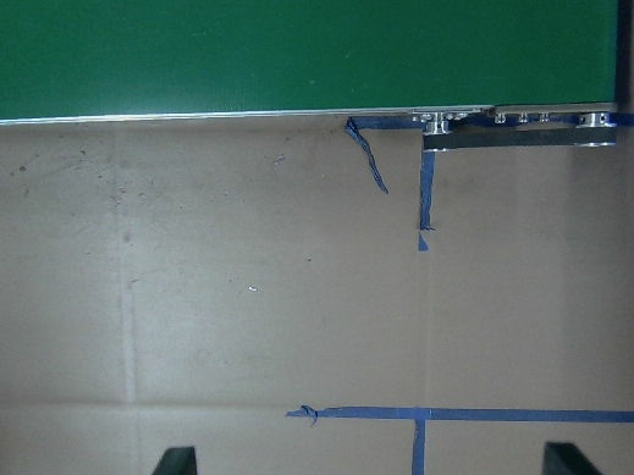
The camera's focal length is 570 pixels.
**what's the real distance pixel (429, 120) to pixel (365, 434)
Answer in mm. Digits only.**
263

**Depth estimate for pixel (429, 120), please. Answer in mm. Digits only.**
397

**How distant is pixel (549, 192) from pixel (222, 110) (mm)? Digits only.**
257

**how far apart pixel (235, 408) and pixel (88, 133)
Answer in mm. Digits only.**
255

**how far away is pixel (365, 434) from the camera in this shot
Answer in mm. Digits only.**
475

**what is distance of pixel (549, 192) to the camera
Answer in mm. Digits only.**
443

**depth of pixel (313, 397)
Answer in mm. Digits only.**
473

